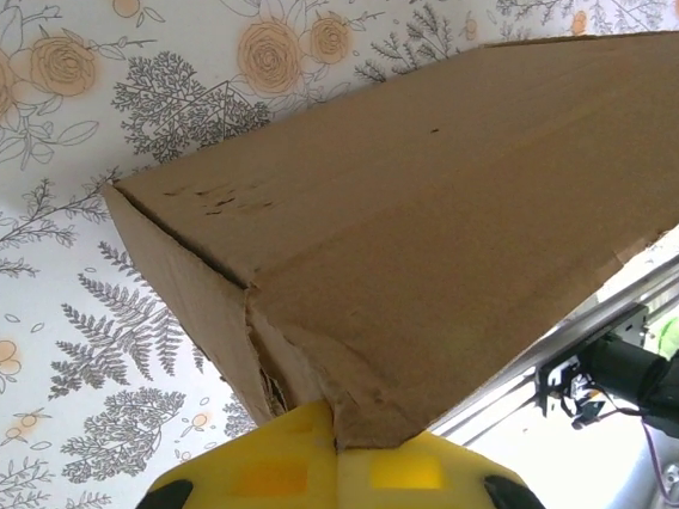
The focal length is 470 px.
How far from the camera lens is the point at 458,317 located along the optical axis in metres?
0.09

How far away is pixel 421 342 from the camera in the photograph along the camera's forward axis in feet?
0.29

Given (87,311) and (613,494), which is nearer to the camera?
(87,311)

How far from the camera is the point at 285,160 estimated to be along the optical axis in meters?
0.19

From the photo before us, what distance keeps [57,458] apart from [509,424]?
1.400 feet

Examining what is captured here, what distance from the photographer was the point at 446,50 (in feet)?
1.09

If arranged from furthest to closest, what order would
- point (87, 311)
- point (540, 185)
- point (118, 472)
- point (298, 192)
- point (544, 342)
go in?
point (544, 342)
point (118, 472)
point (87, 311)
point (298, 192)
point (540, 185)

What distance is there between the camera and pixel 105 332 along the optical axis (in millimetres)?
255

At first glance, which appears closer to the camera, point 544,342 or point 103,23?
point 103,23

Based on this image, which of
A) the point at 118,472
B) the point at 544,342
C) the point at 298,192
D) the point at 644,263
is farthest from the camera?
the point at 644,263

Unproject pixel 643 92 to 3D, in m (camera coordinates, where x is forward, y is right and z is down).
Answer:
(0.189, 0.123, -0.066)

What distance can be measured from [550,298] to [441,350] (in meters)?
0.03

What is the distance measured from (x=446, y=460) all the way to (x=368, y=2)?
0.954 feet

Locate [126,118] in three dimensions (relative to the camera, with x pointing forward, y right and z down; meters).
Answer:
(0.234, -0.109, -0.069)

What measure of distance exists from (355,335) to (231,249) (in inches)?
2.01

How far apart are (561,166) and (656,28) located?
45.1 centimetres

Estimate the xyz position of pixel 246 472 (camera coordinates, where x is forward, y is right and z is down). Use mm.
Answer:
(70, -14, 33)

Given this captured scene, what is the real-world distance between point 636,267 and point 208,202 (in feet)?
1.88

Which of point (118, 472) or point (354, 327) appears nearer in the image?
point (354, 327)

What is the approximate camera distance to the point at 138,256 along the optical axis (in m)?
0.22

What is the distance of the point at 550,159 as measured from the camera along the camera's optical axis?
14.6 cm

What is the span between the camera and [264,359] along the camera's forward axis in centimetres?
10.9

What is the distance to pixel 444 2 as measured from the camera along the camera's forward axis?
320mm
